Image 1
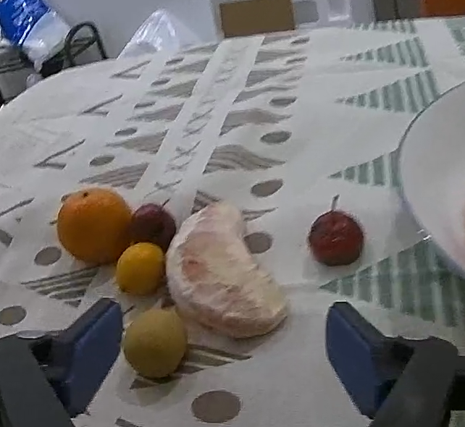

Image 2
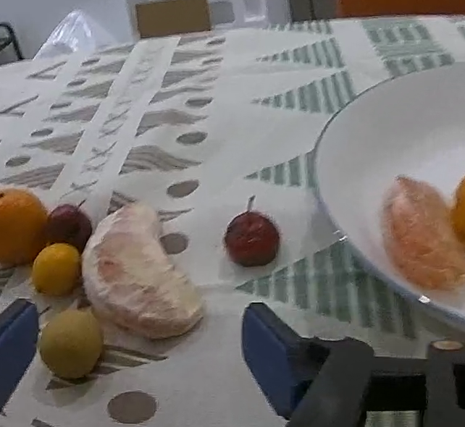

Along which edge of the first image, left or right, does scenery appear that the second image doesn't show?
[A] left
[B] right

A

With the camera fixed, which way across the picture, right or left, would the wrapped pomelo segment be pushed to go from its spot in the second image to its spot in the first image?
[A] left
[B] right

B

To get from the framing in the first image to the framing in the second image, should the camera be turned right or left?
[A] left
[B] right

B

